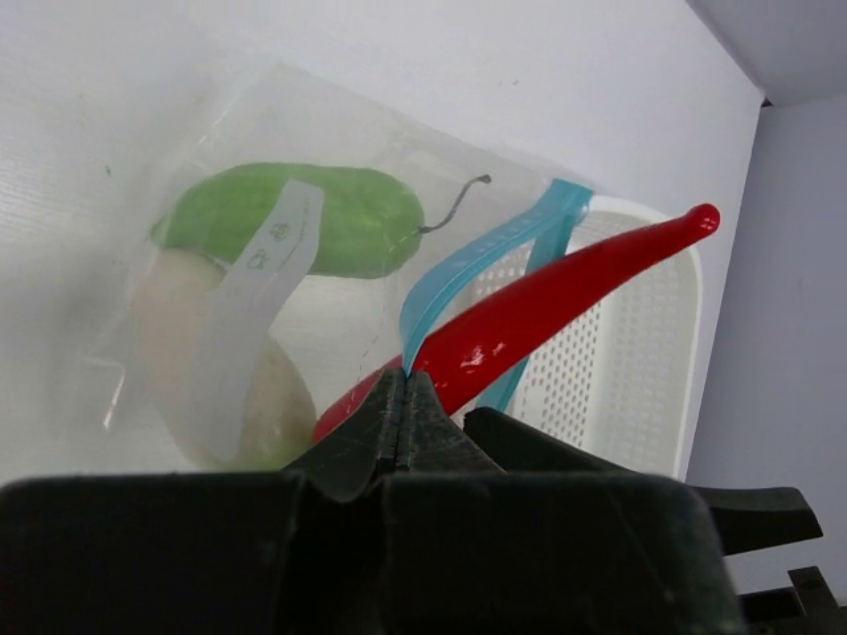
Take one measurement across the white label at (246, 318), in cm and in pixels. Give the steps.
Real span ≈ 16.4 cm
Endpoints: (197, 442), (301, 182)
Span in the image = √((301 - 197)² + (442 - 182)²) = 280 px
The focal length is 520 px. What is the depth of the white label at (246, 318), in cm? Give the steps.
Depth = focal length × real span / span in the image = 520 × 16.4 / 280 = 30.5 cm
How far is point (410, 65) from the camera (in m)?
0.354
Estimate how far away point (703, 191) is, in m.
0.620
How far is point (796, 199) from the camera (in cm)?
68.0
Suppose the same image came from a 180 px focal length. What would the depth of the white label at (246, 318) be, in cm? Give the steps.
Depth = focal length × real span / span in the image = 180 × 16.4 / 280 = 10.5 cm
